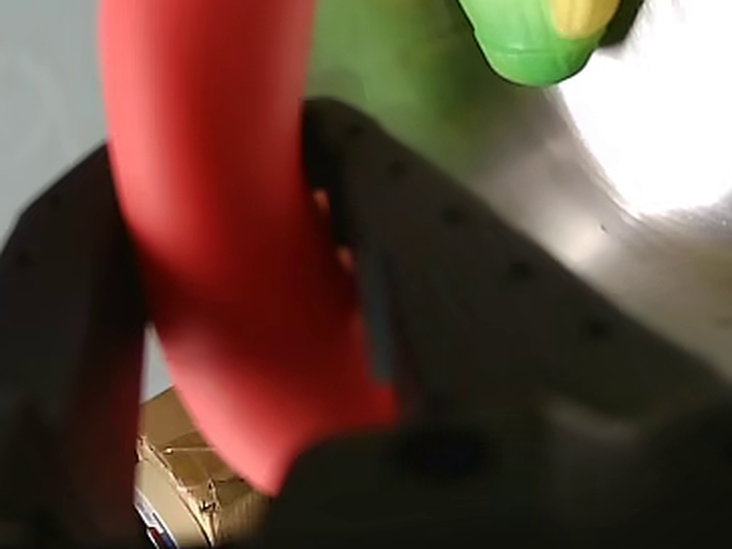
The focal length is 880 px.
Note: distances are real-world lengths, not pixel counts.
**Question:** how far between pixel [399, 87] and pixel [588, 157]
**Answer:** Somewhere around 6.5 cm.

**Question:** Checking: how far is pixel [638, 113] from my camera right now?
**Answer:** The depth is 25.1 cm.

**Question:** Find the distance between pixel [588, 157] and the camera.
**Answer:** Maybe 26.7 cm.

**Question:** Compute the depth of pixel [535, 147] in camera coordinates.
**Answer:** The camera is 27.0 cm from pixel [535, 147].

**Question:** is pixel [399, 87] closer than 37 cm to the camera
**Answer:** yes

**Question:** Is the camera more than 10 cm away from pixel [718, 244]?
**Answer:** yes

